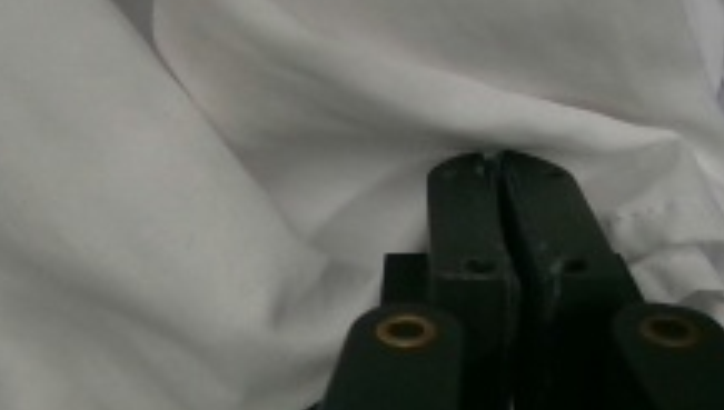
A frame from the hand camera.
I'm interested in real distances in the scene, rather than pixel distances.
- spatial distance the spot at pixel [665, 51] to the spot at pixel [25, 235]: 10.0 cm
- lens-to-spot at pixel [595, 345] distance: 7.2 cm
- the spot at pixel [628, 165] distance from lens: 10.5 cm
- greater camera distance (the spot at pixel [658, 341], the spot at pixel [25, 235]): The spot at pixel [25, 235]
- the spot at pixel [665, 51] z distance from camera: 10.9 cm
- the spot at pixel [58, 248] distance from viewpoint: 10.8 cm
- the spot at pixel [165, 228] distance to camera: 10.7 cm
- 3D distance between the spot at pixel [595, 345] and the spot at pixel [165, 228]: 6.3 cm
